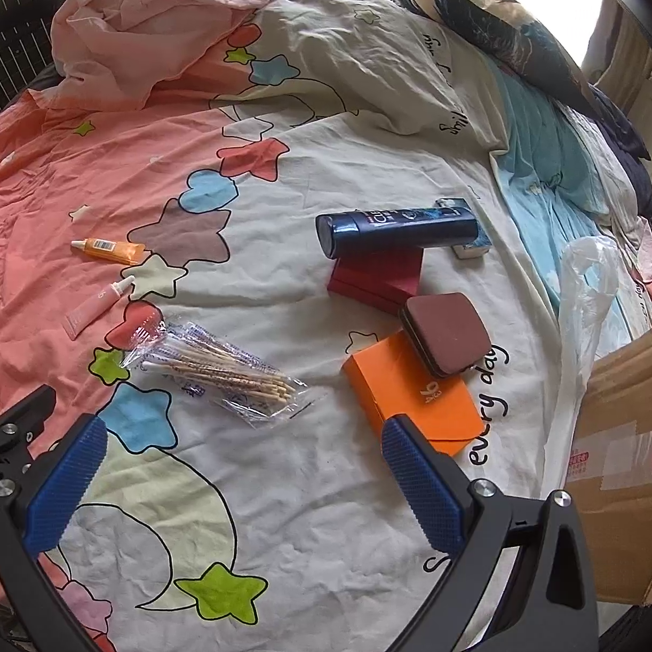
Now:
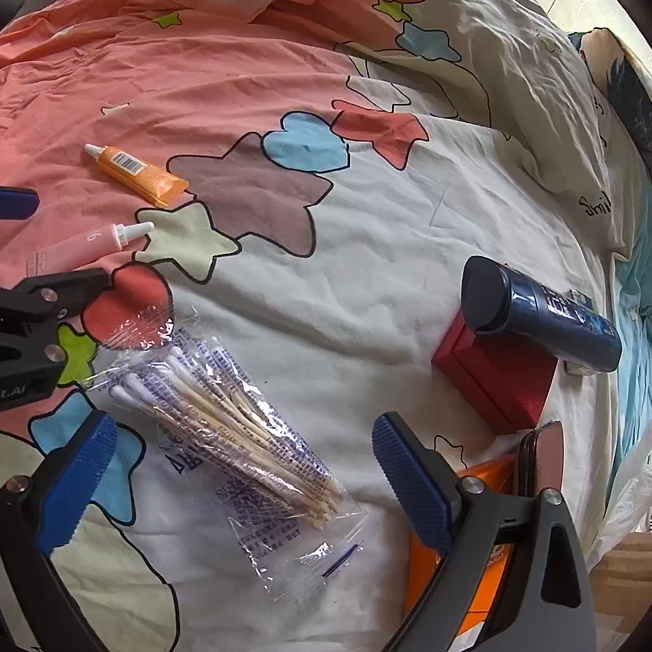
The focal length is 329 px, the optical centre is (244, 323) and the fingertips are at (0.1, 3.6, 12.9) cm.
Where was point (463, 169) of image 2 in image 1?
[321, 158]
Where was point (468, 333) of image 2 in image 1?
[336, 262]
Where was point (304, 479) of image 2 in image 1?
[263, 375]
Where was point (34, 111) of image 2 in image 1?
[20, 229]
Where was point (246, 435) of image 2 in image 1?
[221, 362]
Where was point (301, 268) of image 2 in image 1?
[225, 268]
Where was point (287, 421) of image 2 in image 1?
[244, 350]
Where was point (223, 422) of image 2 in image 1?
[206, 359]
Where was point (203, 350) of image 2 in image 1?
[184, 329]
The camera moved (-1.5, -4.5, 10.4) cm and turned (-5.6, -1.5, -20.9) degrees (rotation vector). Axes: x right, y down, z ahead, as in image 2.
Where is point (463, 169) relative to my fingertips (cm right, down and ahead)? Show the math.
In image 1: (321, 158)
Lens distortion: too large to triangulate
Depth by eye: about 19.3 cm
Right of the camera: about 17.1 cm
Down from the camera: about -12.0 cm
Offset = (right, down, depth) - fingertips = (17.1, -12.0, 19.3) - (0.1, 3.6, 12.9) = (17.0, -15.6, 6.4) cm
Would closing now pinch that exact spot? no
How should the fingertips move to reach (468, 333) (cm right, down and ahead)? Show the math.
In image 1: (336, 262)
Lens distortion: too large to triangulate
Depth by eye: about 13.4 cm
Right of the camera: about 11.0 cm
Down from the camera: about 0.5 cm
Offset = (right, down, depth) - fingertips = (11.0, 0.5, 13.4) - (0.1, 3.6, 12.9) = (10.9, -3.1, 0.5) cm
Would closing now pinch that exact spot? no
